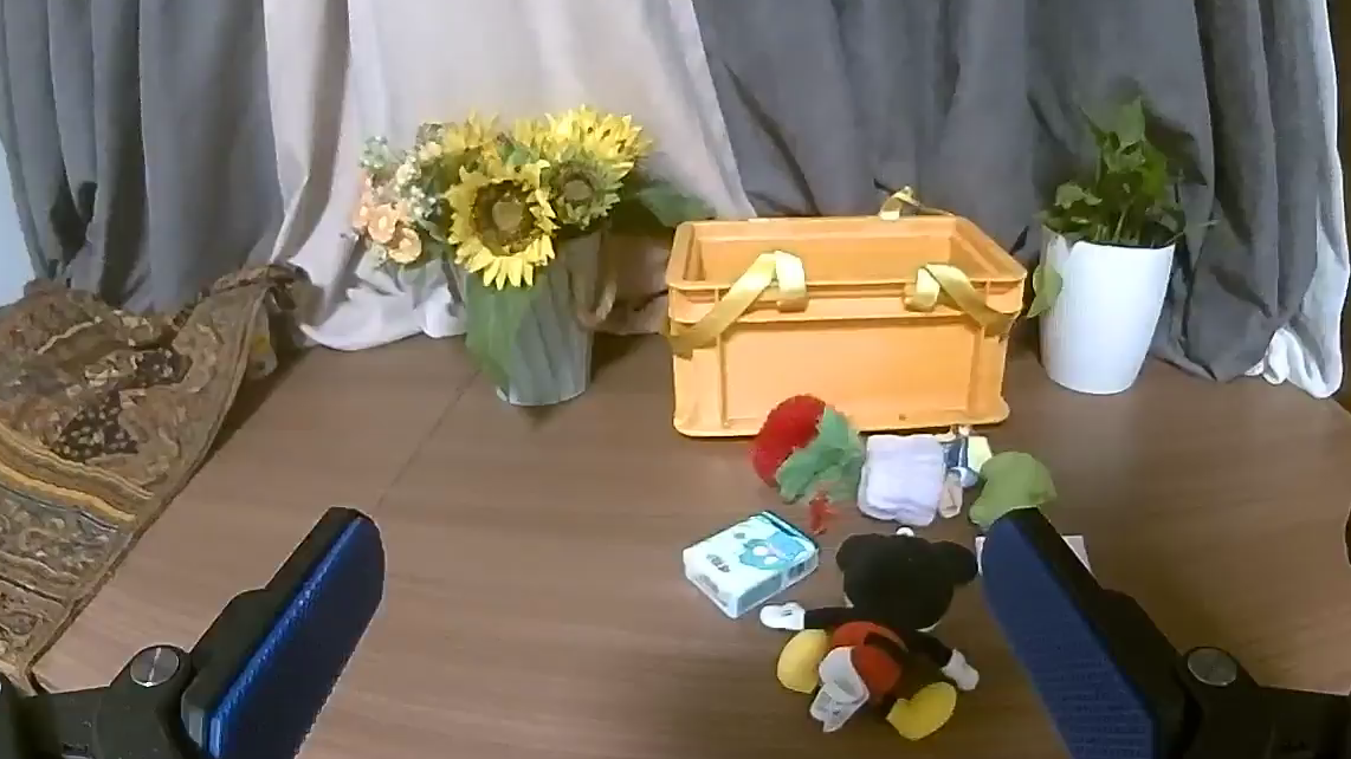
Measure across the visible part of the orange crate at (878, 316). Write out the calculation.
Physical size ~ 27.8 cm
Edge pixels: (666, 329), (1013, 320)
Apparent size = sqrt((1013 - 666)**2 + (329 - 320)**2) = 347 px
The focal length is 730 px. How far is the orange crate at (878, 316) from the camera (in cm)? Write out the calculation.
Depth = focal length * physical size / apparent size = 730 * 27.8 / 347 = 58.5 cm
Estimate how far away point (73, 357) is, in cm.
69.5
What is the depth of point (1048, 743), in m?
0.293
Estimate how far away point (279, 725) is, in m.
0.068
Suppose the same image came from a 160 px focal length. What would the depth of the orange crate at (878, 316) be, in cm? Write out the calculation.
Depth = focal length * physical size / apparent size = 160 * 27.8 / 347 = 12.8 cm
